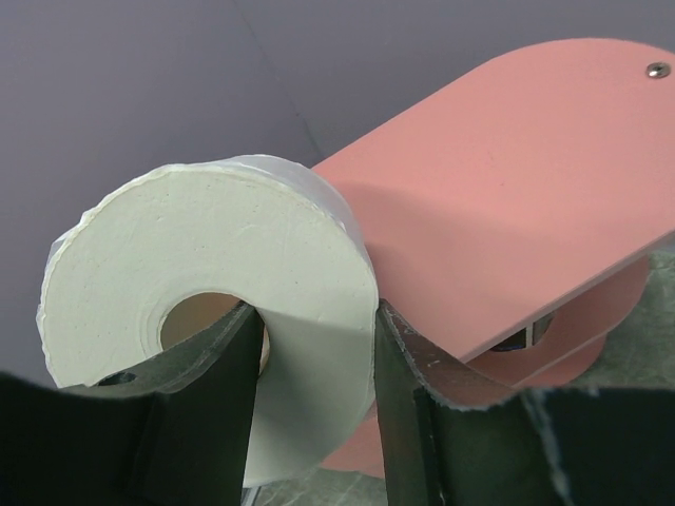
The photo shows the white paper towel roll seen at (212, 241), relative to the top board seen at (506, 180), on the left.
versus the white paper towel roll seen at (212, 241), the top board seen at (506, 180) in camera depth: farther
